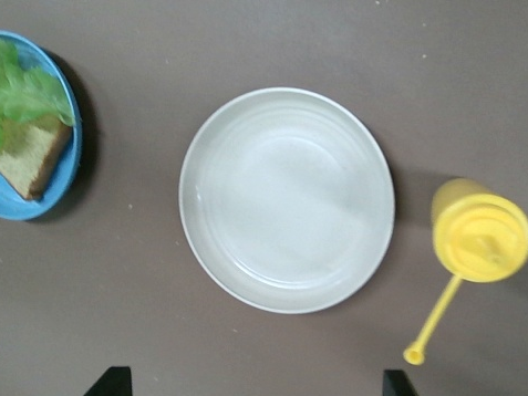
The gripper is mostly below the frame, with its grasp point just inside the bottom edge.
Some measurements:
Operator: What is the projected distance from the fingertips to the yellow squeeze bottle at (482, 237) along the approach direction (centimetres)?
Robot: 5.0 cm
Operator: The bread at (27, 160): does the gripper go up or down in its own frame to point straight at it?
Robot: up
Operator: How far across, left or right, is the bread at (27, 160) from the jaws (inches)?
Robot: left: 10.7 in
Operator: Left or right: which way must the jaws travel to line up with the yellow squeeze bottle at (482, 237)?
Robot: right
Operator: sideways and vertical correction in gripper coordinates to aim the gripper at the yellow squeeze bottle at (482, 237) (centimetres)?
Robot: right: 10.6 cm and up: 4.7 cm
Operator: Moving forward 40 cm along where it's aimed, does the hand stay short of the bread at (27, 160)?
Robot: no
